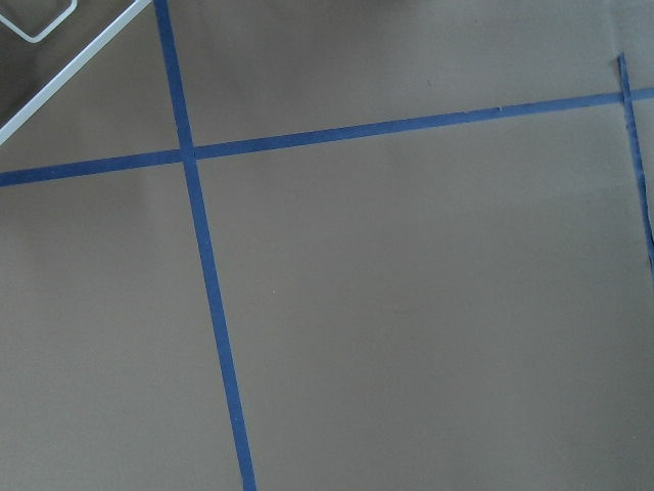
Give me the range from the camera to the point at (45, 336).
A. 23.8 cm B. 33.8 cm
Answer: B. 33.8 cm
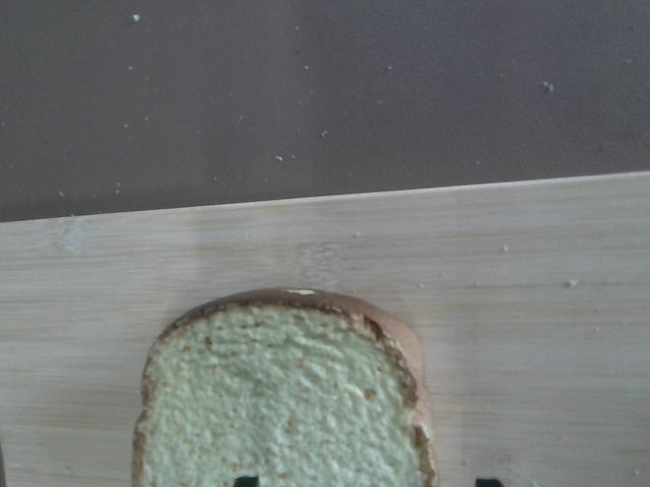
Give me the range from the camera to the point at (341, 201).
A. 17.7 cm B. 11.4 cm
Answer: A. 17.7 cm
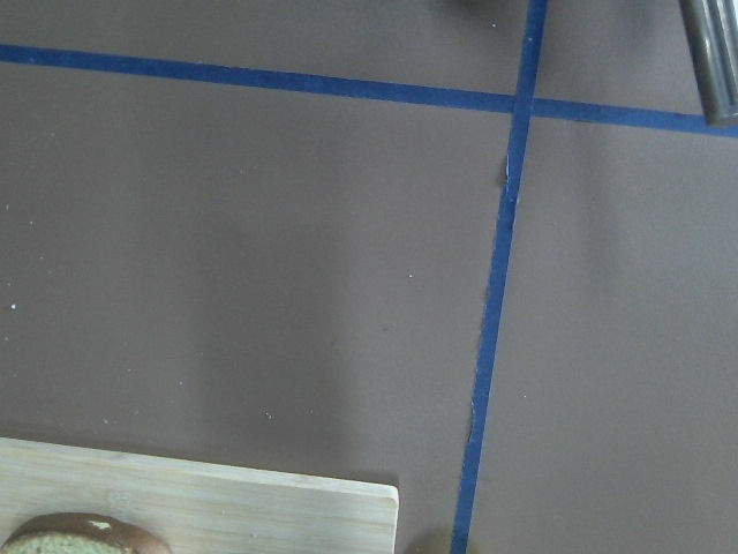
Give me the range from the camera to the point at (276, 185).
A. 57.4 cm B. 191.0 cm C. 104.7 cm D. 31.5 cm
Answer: D. 31.5 cm
